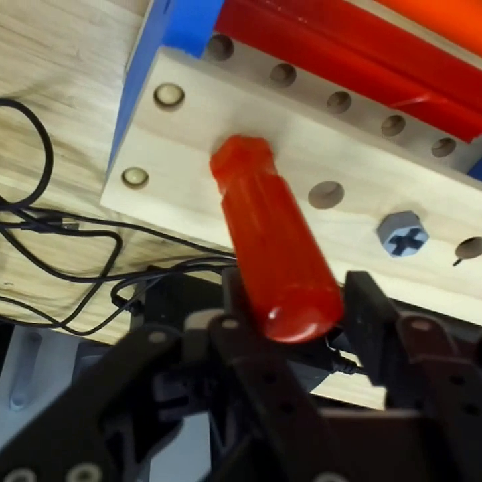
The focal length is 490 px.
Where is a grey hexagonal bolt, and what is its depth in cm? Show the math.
Location: (403, 236)
Opposite edges: (391, 214), (413, 254)
Size in the image = sqrt((413 - 391)**2 + (254 - 214)**2) = 46 px
True size ~ 2.1 cm
Distance = focal length * true size / size in the image = 490 * 2.1 / 46 = 22.4 cm
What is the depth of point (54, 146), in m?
0.322
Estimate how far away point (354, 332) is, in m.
0.166
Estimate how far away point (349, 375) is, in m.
0.485
